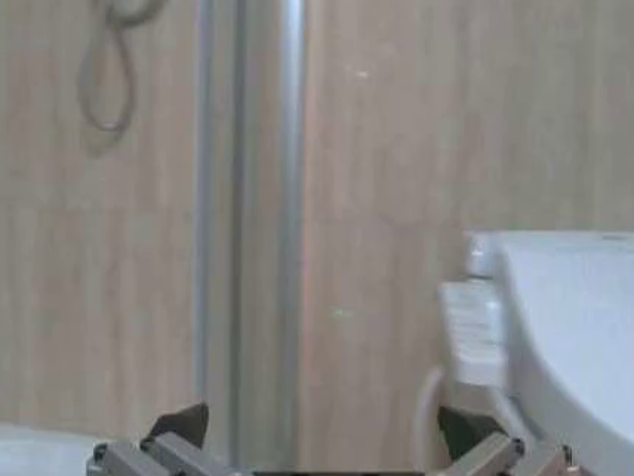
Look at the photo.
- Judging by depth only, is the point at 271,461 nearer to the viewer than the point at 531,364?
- no
